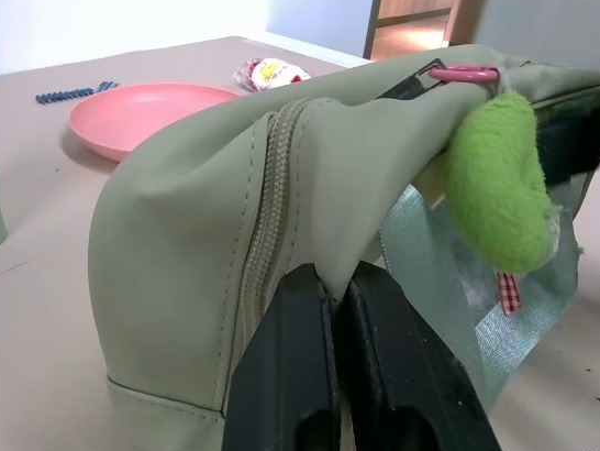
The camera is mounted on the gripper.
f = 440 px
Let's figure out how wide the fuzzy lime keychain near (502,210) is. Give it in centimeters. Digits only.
2.4
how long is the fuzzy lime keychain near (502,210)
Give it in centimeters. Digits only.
4.1
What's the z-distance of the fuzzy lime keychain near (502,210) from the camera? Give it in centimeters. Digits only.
9.7
